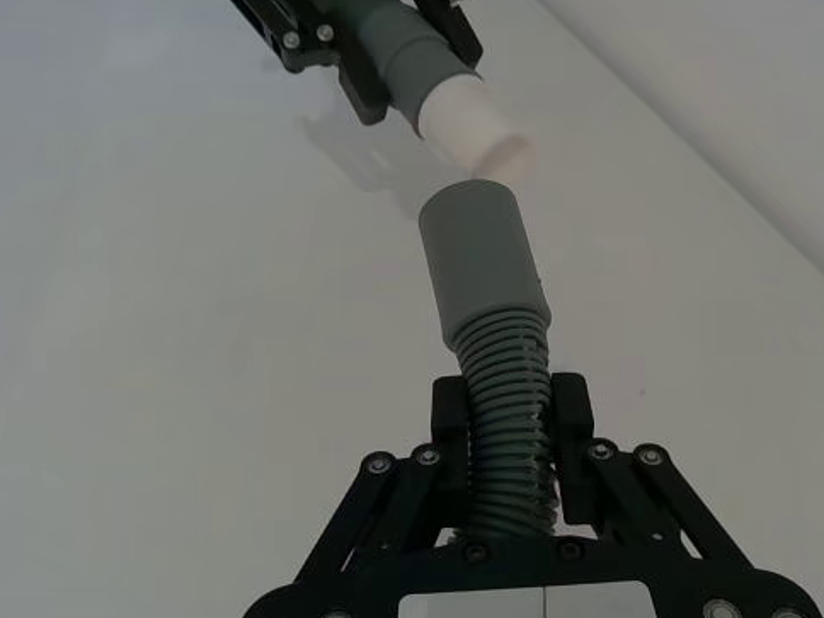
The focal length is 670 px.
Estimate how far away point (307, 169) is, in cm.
33.0
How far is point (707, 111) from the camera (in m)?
0.38
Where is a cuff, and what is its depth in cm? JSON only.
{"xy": [479, 261], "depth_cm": 16.8}
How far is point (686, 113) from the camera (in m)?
0.39
